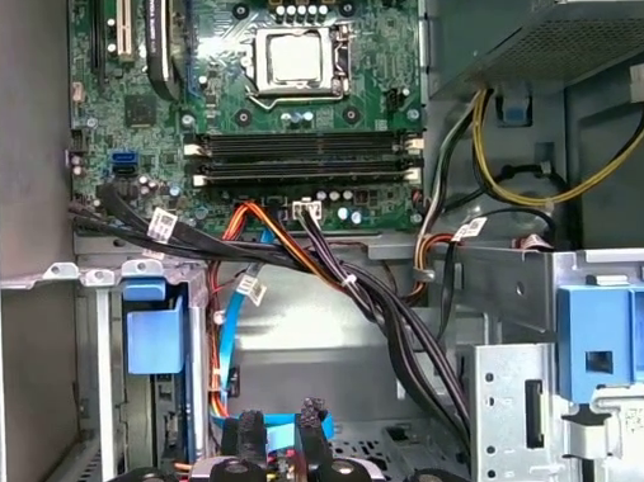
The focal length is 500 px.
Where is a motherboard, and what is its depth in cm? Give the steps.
Pixel: (245, 60)
Edge pixels: (71, 79), (418, 79)
Size in pixels = 418 − 71 = 347 px
True size ≈ 24.1 cm
Depth = focal length × true size / size in pixels = 500 × 24.1 / 347 = 34.7 cm
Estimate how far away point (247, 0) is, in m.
0.348
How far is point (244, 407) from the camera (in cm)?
36.3
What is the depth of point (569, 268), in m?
0.204
